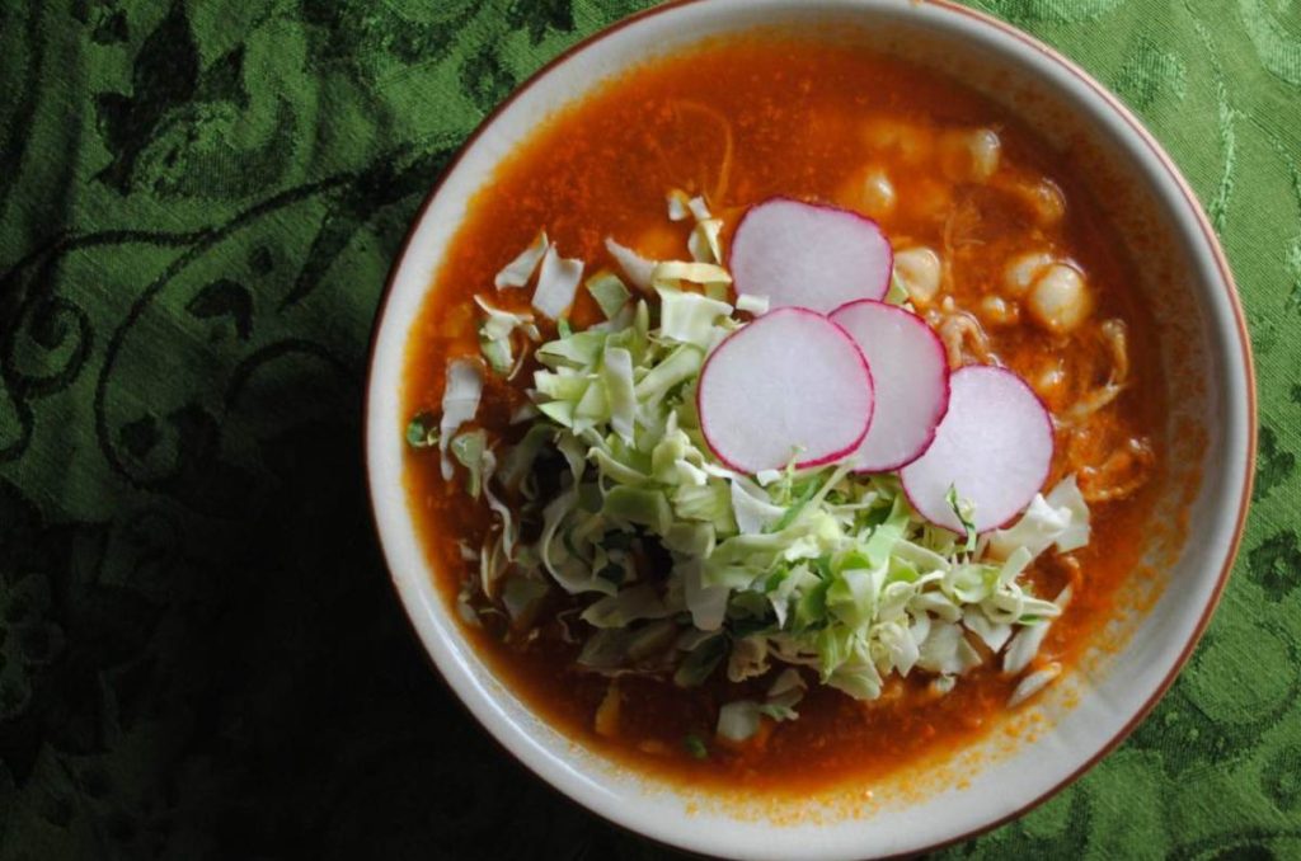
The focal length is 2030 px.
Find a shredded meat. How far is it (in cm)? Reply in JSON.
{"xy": [1114, 377], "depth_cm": 38.9}
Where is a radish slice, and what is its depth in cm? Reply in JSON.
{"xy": [898, 381], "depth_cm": 37.1}
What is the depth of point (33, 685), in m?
0.420
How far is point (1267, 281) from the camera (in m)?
0.424
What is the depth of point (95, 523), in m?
0.421
